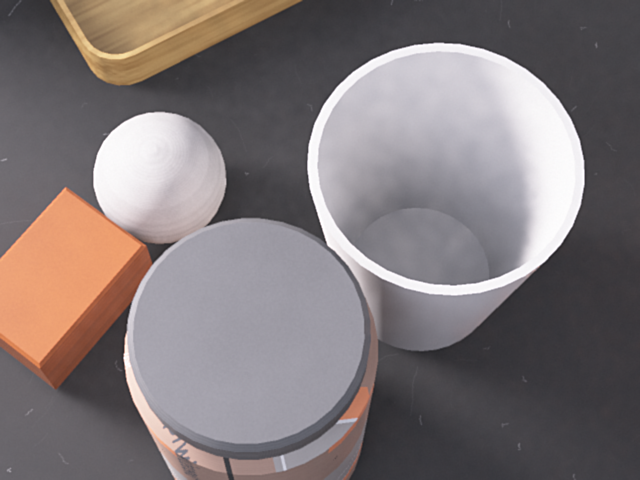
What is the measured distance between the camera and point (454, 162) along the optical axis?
0.482m

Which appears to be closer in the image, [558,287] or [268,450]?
[268,450]

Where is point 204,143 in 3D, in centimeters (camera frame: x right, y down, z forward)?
(-4.5, -3.8, 48.4)

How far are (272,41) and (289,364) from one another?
0.751ft

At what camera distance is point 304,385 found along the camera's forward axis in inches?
13.99

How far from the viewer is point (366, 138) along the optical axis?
17.92 inches

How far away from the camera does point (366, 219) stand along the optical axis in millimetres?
507

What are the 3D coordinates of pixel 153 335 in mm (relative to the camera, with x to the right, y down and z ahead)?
(-48, 28, 360)

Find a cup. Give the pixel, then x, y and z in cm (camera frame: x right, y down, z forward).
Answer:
[443,186], at (5.0, -2.2, 49.9)

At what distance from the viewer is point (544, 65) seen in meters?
0.547

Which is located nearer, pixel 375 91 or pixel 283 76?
pixel 375 91

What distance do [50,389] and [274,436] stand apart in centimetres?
17.0

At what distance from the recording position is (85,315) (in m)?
0.468

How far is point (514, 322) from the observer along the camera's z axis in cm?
50.3

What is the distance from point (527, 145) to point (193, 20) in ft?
0.539

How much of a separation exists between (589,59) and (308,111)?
0.127m

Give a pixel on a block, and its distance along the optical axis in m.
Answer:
(66, 286), 0.471 m

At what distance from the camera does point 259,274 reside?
1.206 ft
